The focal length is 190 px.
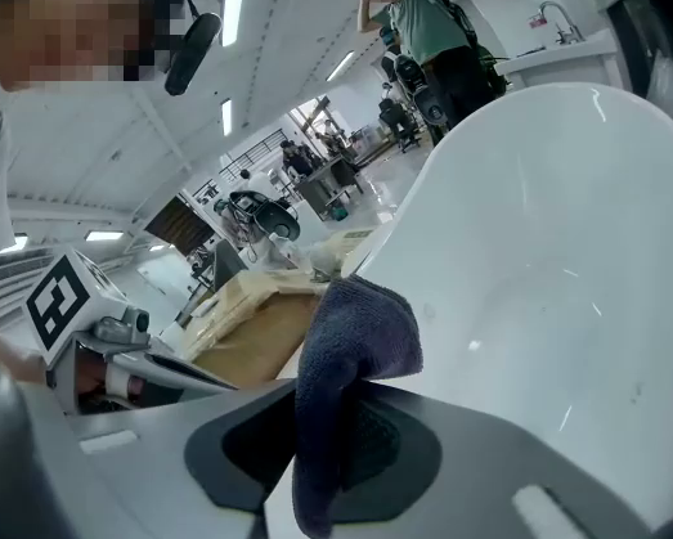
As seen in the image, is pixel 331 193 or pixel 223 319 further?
pixel 331 193

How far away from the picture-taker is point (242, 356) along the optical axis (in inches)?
13.17

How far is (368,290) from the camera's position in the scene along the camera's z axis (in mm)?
98

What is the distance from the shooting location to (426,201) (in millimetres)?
499

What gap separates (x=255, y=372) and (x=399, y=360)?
0.358 metres

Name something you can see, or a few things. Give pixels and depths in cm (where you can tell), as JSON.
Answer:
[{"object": "tub wall", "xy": [552, 255]}, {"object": "cloth", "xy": [346, 356], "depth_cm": 7.7}]

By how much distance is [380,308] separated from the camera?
0.299ft

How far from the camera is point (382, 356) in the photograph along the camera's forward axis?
0.280 ft

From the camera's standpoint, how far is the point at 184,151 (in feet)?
9.603

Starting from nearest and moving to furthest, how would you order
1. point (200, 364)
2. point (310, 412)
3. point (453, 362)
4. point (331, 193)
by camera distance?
point (310, 412) < point (200, 364) < point (453, 362) < point (331, 193)

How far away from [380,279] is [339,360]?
14.37 inches

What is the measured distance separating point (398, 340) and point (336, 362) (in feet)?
0.108

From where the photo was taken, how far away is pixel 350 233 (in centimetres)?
86.8

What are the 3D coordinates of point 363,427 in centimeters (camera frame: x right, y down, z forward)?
(1.3, 6.7, 6.8)

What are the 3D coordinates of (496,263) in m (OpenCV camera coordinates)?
(0.543, -0.029, 0.570)

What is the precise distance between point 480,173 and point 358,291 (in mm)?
723

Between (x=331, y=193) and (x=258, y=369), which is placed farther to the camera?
(x=331, y=193)

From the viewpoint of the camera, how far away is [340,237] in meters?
0.909
